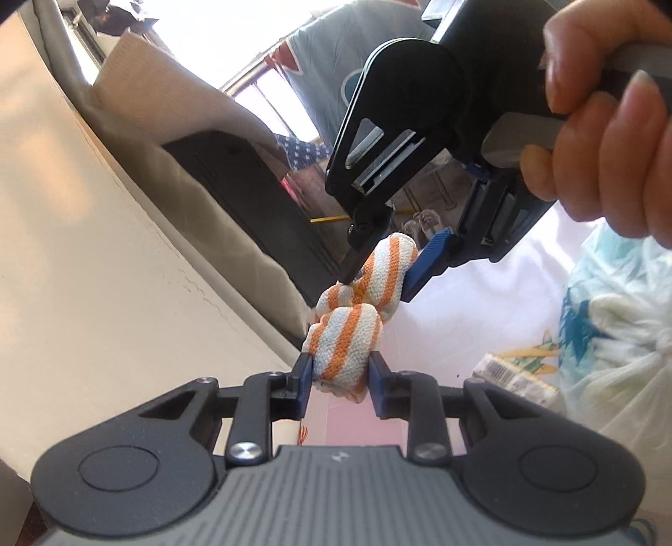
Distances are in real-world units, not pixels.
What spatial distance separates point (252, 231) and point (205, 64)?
1.454 meters

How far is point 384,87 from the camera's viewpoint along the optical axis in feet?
0.356

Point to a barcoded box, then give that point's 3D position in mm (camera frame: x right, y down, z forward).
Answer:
[517,378], at (121, 65, 183)

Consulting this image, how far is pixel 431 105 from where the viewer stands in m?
0.111

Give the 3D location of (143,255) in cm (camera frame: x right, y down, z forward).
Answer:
(-20.4, -2.9, 27.9)

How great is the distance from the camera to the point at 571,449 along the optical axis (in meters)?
0.049

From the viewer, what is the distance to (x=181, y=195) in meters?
0.372

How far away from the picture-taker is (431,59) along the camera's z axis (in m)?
0.097

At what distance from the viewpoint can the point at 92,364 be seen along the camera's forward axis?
0.611 ft

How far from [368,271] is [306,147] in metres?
0.679

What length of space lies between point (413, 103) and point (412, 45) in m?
0.026

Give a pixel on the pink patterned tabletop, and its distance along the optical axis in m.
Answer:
(483, 294), 0.336 m

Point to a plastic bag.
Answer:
[622,328]

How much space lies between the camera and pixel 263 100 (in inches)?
47.99

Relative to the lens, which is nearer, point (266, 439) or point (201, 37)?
point (266, 439)

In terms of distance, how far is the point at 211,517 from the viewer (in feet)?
0.128

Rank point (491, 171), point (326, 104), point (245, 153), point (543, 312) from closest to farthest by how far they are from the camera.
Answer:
point (491, 171) < point (543, 312) < point (245, 153) < point (326, 104)

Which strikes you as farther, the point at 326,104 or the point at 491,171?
the point at 326,104

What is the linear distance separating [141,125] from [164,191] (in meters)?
0.116

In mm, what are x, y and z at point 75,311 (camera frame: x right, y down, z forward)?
(-218, 23, 189)
